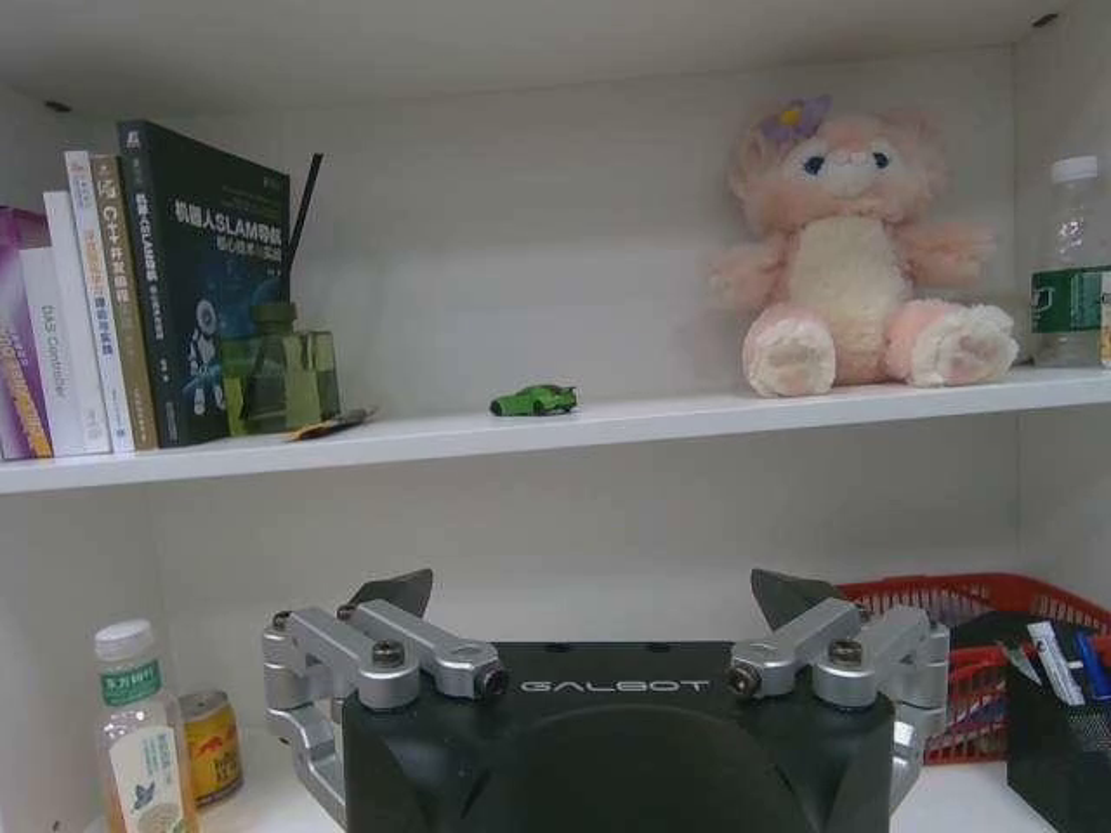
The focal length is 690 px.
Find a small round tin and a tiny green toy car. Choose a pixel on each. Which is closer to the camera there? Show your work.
Small round tin: at (214, 748), depth: about 63.2 cm
Tiny green toy car: at (533, 400), depth: about 56.4 cm
Depths: 56.4 < 63.2
Answer: tiny green toy car
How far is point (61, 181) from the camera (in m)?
0.65
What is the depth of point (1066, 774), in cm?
50.7
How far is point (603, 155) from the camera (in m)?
0.71
